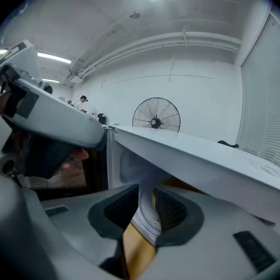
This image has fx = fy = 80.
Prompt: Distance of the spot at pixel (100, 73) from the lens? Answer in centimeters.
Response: 261.9 centimeters

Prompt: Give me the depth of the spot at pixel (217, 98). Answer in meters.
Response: 0.989 meters

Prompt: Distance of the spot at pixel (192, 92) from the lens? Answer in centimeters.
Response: 123.8 centimeters

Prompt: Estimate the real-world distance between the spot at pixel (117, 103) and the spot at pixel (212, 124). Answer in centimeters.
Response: 231.3 centimeters

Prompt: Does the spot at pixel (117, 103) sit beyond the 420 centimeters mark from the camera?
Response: No

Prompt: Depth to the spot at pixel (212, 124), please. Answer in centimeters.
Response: 107.7 centimeters

